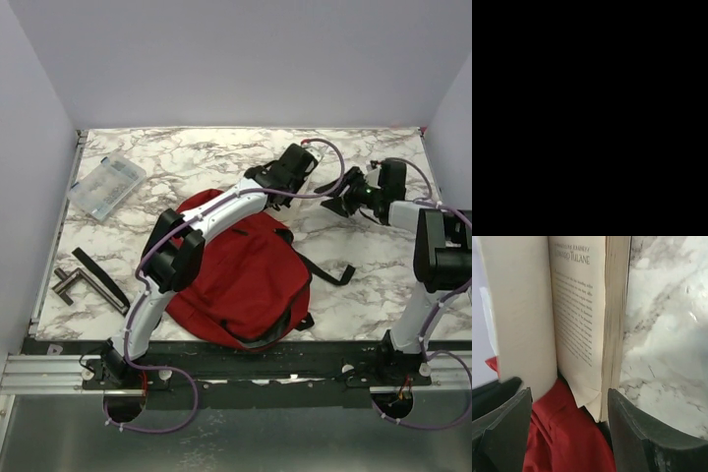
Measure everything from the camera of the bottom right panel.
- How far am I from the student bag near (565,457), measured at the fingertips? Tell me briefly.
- The gap between the jaw tips and the student bag near (565,457) is about 135 millimeters.
